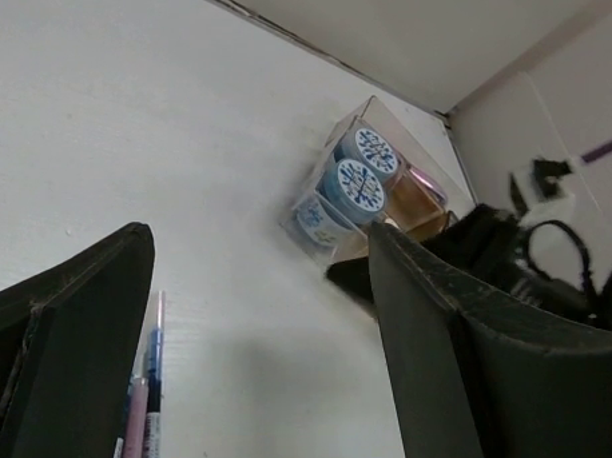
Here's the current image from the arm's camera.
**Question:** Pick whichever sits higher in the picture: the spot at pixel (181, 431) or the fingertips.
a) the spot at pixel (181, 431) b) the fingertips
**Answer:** b) the fingertips

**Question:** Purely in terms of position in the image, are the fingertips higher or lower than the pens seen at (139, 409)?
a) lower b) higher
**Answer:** b) higher

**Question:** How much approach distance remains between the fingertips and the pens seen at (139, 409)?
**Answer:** 0.011 metres

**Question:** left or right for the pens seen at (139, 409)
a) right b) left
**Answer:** b) left

